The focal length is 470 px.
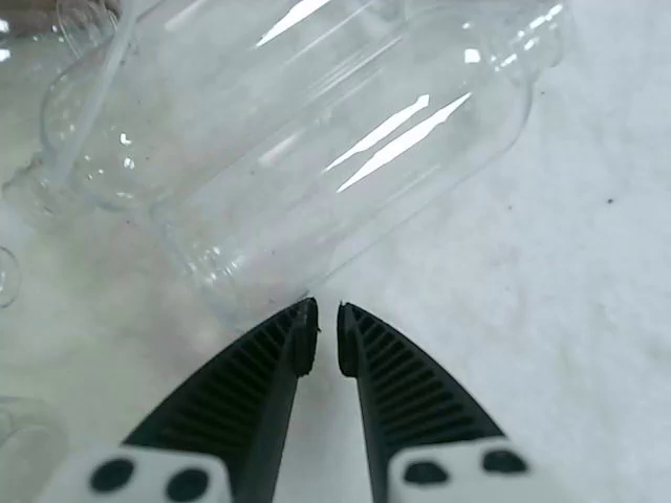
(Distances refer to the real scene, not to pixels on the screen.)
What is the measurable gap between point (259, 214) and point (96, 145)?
5.8cm

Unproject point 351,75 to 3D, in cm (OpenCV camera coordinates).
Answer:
(0.2, -5.6, 15.1)

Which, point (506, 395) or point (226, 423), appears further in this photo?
point (506, 395)

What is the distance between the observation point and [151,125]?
0.152 meters

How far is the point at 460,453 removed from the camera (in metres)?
0.075

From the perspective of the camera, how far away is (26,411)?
14.8 cm

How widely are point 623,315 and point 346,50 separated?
118mm

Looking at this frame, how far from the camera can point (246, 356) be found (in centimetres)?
11.0

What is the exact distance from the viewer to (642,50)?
14.7 cm

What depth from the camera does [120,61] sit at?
155 mm

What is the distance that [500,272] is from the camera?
0.473 ft

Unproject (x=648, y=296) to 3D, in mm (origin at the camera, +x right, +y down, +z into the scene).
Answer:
(90, 13, 141)

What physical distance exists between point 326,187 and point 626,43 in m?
0.104

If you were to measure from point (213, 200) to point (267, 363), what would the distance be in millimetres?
63

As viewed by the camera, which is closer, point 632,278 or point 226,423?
point 226,423

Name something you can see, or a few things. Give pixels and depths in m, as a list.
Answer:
- thin dip tube [94, 94]: 0.154 m

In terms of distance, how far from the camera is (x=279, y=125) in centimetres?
15.0
